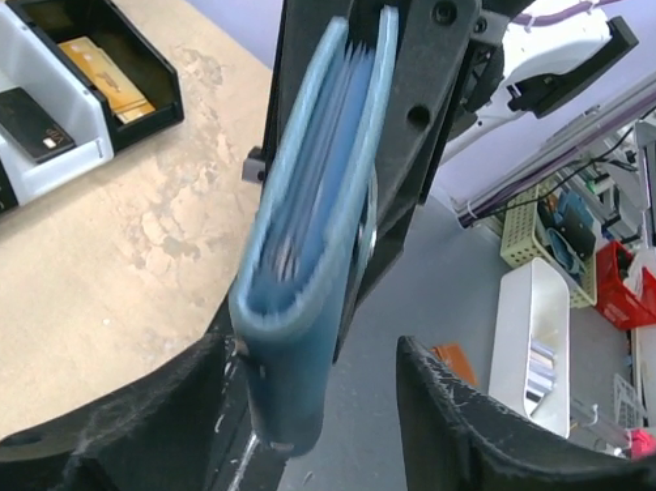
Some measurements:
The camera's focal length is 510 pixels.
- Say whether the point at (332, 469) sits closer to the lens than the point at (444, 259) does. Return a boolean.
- True
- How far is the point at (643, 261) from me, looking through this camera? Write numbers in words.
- Three thousand eighty-nine millimetres
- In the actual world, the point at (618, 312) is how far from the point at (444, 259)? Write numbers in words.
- Two thousand five hundred seventy millimetres
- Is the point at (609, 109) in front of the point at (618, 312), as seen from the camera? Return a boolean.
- True
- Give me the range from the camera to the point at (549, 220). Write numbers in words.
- One thousand thirty-nine millimetres
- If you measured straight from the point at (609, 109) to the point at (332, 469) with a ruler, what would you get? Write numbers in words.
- Six hundred fifty-nine millimetres
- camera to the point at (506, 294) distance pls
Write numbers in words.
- Nine hundred twenty-four millimetres
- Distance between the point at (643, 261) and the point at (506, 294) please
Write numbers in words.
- Two thousand seven hundred thirteen millimetres
